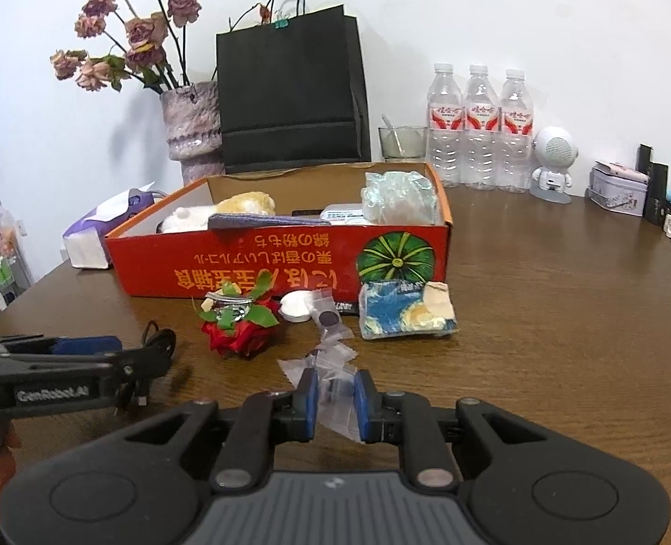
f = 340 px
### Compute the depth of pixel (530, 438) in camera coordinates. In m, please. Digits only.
0.065

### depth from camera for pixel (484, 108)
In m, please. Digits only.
0.491

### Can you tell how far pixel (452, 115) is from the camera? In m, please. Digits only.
0.514

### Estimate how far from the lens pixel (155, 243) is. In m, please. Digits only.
0.283

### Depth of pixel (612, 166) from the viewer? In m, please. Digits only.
0.450

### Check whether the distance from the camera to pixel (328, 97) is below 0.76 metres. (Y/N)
Y.

